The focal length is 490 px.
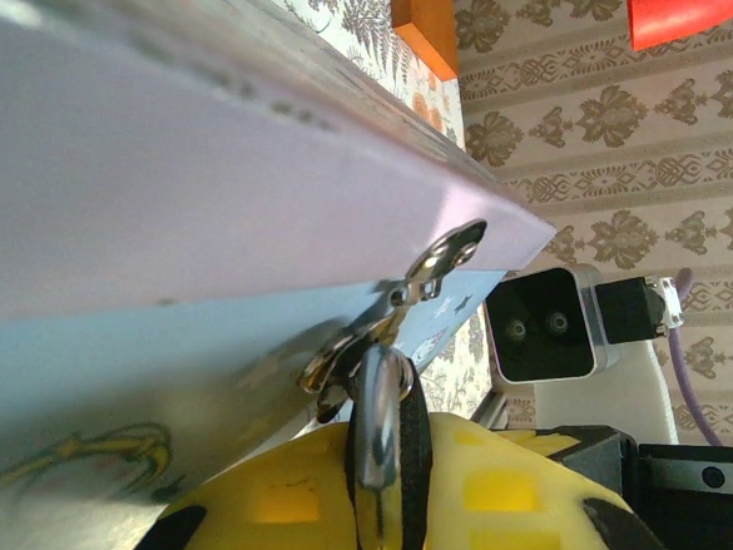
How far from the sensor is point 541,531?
5.9 centimetres

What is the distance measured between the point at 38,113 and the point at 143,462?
0.158 feet

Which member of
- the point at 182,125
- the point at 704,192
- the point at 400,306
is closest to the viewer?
the point at 182,125

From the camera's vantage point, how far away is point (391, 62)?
15.53 inches

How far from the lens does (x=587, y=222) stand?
1.847 feet

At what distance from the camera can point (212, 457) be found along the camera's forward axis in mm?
77

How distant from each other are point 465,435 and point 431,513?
0.066 ft

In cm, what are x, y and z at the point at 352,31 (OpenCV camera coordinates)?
(-0.9, -17.0, 33.8)

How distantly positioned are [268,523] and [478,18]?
25.76 inches

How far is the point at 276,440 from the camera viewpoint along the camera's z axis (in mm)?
91

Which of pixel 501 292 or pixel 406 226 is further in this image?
pixel 501 292

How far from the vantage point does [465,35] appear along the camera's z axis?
23.74 inches

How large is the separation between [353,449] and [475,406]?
481mm

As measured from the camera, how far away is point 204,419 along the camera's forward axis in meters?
0.067

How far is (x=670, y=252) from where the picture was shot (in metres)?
0.526

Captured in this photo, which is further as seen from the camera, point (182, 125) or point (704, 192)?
point (704, 192)

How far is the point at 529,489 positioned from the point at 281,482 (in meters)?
0.036

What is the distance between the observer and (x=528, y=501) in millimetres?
67

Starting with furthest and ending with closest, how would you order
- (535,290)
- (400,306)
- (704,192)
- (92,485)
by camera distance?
(704,192), (535,290), (400,306), (92,485)

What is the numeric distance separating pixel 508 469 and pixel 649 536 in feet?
0.067

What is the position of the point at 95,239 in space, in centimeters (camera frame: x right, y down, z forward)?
(-2.1, -0.3, 3.8)

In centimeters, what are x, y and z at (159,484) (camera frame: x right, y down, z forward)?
(-3.0, 3.0, 7.2)

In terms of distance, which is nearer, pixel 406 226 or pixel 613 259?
pixel 406 226
